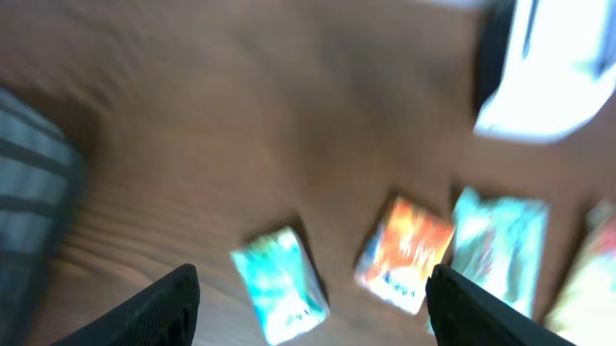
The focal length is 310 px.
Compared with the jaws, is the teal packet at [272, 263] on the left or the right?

left

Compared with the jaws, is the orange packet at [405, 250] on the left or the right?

right

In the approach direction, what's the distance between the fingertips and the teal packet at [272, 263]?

11.1 centimeters

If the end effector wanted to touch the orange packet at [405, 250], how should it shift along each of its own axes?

right: 7.4 centimeters, down: 8.8 centimeters, forward: 12.1 centimeters

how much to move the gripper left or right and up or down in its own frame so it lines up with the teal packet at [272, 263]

left: 2.8 centimeters, down: 9.2 centimeters

